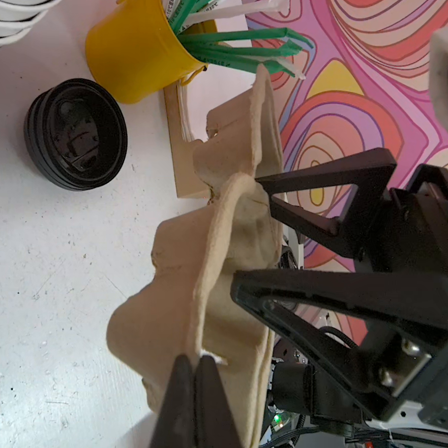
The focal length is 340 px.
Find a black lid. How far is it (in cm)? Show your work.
Pixel: (75, 132)
Edge pixels: (33, 161), (121, 112)
Size in pixels = sqrt((121 - 33)**2 + (161 - 112)**2) = 101 px
Physical size ~ 9.3 cm
Depth = focal length * physical size / size in pixels = 340 * 9.3 / 101 = 31.3 cm
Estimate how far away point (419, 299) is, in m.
0.121
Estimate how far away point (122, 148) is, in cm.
33.7
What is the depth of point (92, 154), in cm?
32.3
